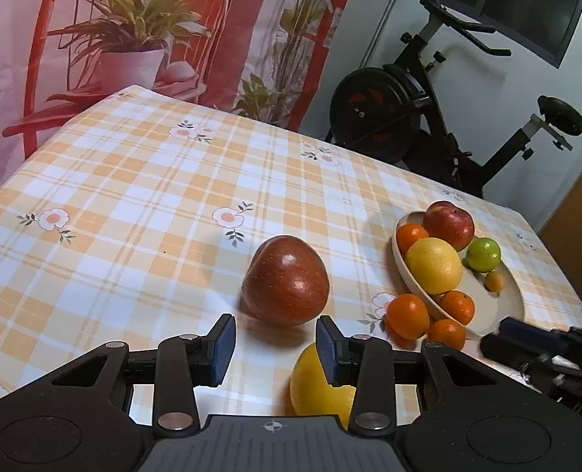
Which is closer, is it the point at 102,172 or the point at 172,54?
the point at 102,172

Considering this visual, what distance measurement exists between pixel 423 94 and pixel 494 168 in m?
0.417

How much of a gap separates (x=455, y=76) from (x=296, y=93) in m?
0.899

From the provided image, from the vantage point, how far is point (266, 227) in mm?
327

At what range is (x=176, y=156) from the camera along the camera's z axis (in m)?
0.370

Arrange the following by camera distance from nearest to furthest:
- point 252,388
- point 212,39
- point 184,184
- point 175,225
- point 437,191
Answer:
point 252,388, point 175,225, point 184,184, point 437,191, point 212,39

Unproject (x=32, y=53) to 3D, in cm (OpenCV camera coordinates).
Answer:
(-38.1, -27.9, 33.1)

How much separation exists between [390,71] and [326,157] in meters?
1.069

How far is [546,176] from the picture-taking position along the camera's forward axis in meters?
1.146

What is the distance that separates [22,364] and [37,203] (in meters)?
0.162

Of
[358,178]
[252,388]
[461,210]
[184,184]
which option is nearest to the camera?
[252,388]

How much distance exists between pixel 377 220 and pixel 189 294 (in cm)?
25.2

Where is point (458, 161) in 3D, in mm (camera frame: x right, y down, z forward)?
(597, -266, 1069)

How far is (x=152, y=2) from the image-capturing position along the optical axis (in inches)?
17.44

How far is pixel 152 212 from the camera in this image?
0.289 m

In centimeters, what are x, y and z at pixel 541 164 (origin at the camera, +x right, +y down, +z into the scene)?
(111.6, -32.2, 115.1)

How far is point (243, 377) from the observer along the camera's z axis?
0.204 metres

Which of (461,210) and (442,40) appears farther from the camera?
(442,40)

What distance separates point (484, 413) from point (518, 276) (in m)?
0.487

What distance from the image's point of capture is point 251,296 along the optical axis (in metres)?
0.216

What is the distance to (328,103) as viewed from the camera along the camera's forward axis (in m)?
1.649

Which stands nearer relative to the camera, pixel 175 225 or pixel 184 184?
pixel 175 225

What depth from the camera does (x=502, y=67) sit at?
45.32 inches
